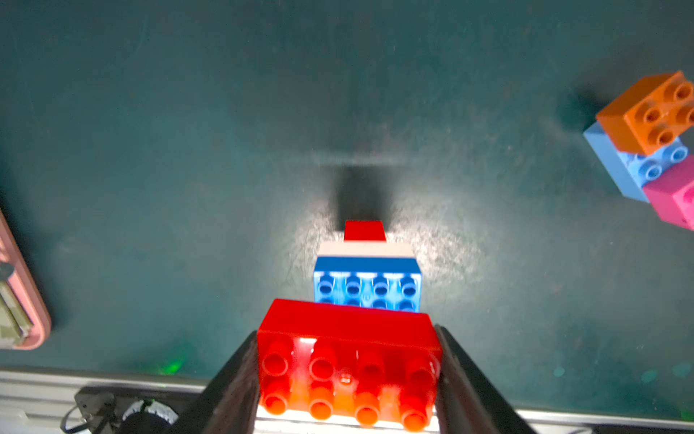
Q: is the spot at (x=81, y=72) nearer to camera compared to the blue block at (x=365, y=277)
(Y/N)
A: N
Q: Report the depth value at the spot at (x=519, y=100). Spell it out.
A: seventeen centimetres
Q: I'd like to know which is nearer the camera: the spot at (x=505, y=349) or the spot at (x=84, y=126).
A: the spot at (x=84, y=126)
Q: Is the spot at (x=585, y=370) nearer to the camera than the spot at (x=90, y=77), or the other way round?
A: the spot at (x=90, y=77)
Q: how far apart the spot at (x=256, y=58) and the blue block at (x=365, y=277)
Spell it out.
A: sixteen centimetres
